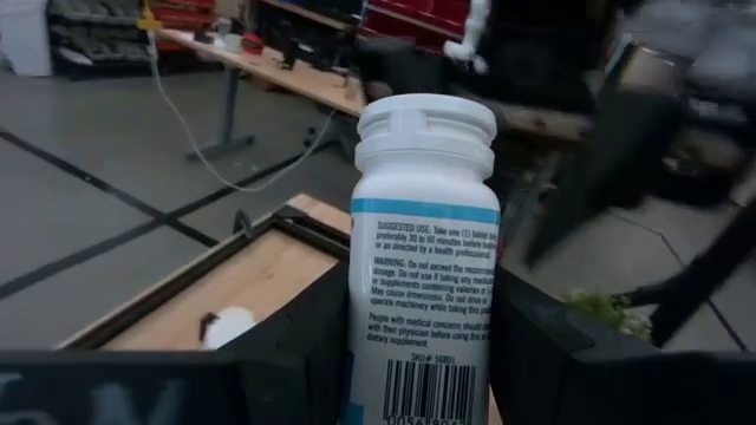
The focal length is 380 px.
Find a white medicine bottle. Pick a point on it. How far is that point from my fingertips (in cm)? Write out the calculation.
Where the fingertips would meet: pixel (415, 282), depth: about 11.0 cm
White medicine bottle: pixel (422, 266), depth: about 8.3 cm
Ahead = object depth - fingertip depth = 8.3 - 11.0 = -2.7 cm
Right of the fingertips: about -0.1 cm
Down from the fingertips: about -0.8 cm
Distance = sqrt(ahead^2 + right^2 + down^2) = sqrt((-2.7)^2 + (-0.1)^2 + (-0.8)^2) = 2.8 cm
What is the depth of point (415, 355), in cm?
8.1
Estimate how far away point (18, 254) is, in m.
1.558
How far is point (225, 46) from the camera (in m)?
2.287
